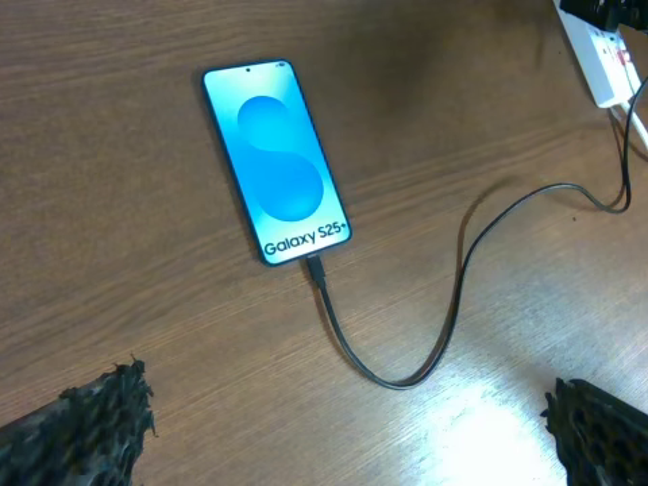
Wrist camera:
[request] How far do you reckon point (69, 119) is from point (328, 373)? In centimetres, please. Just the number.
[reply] 25.9
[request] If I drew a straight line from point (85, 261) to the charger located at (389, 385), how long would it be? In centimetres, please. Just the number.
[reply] 24.0
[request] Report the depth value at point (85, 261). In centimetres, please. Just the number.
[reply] 30.2
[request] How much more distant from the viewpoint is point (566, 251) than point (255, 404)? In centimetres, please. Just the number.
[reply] 11.9
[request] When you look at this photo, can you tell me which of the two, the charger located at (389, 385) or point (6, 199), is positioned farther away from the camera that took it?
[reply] charger located at (389, 385)
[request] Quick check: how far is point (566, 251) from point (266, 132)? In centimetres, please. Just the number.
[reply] 32.4
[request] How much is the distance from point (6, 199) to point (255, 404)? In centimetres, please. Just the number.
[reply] 21.3
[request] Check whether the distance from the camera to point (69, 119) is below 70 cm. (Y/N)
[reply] Y
